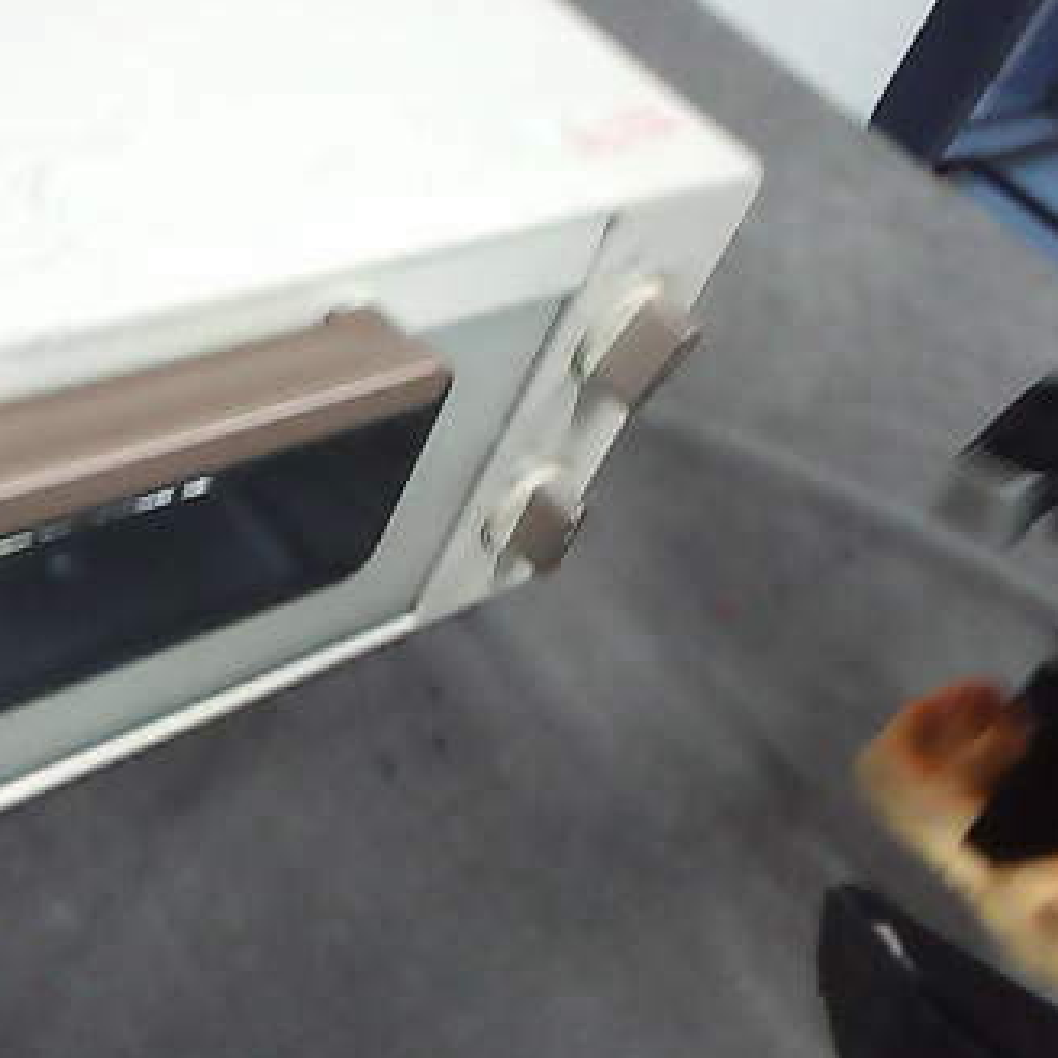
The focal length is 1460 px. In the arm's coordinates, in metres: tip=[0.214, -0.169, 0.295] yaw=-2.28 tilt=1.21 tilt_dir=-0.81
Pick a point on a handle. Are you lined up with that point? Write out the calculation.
Handle: at (133, 433)
Where the gripper would land if lowered vertically: below the image
Offset right in the image ≈ -0.030 m
Offset up in the image ≈ 0.152 m
Image right, in the arm's axes = (cos(yaw), sin(yaw)) = (cos(-2.28), sin(-2.28)) = (-0.651, -0.759)
Image up, in the arm's axes = (-sin(yaw), cos(yaw)) = (0.759, -0.651)
Move = offset right × image right + offset up × image up = -0.030 × (-0.651, -0.759) + 0.152 × (0.759, -0.651) = (0.135, -0.076) m
Goal = tip + move = (0.214, -0.169) + (0.135, -0.076) = (0.349, -0.245) m
Distance to move = √(0.135² + (-0.076)²) = 0.155 m
Lined up (within 0.02 m)? 0.155 ≥ 0.02, so no
